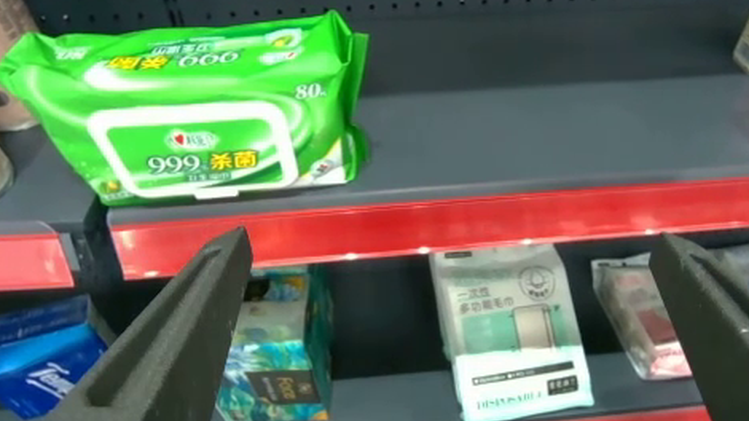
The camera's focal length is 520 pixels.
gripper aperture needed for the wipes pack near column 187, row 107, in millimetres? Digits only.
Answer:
110
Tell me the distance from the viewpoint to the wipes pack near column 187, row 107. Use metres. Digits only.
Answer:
0.306
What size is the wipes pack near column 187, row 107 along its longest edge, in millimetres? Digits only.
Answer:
191
